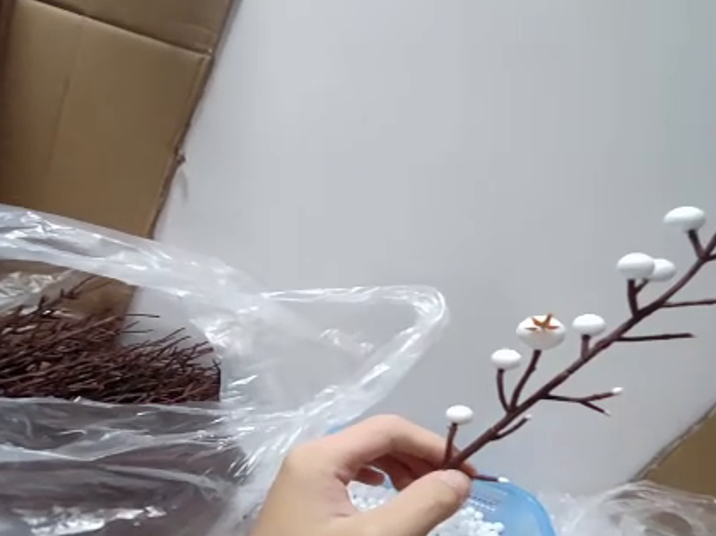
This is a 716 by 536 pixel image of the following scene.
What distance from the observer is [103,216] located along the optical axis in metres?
0.509

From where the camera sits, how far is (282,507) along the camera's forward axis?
0.591ft

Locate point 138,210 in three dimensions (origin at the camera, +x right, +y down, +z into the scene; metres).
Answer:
(-0.207, -0.068, 0.505)

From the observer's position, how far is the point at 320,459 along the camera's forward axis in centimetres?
19.0

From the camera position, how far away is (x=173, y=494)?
26.5 centimetres

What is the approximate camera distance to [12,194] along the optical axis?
503 mm

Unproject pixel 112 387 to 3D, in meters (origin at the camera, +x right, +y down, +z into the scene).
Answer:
(-0.205, 0.133, 0.422)

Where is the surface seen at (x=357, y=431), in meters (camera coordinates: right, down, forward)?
(-0.001, 0.087, 0.201)

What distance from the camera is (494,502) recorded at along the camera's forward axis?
1.839ft

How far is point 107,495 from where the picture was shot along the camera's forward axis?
25.6cm

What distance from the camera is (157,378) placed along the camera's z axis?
1.468 ft

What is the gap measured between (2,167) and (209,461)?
1.364 ft

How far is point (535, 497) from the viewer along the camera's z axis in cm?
54.1
